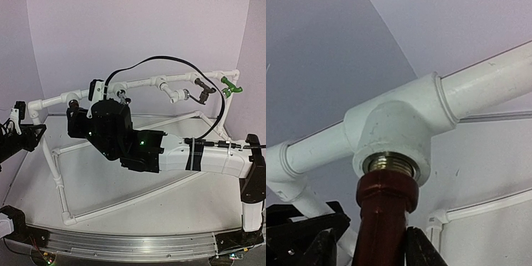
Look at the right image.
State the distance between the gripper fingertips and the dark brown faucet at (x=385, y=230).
0.015m
